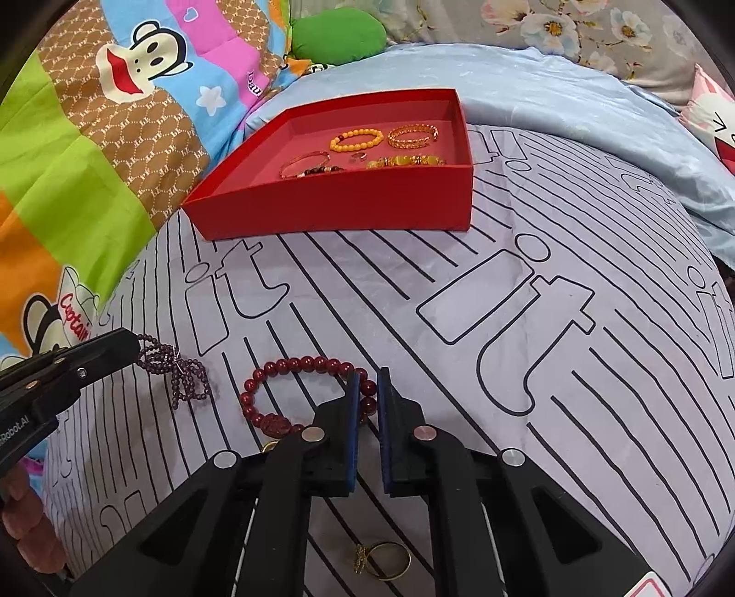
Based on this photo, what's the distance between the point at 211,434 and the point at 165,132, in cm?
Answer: 42 cm
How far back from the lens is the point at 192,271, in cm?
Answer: 22 cm
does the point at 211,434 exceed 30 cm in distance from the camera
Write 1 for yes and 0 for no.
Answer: 0
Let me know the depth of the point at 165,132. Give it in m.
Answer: 0.28 m
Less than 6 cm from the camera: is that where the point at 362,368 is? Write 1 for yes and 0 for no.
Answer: 0
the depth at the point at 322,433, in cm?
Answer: 8 cm
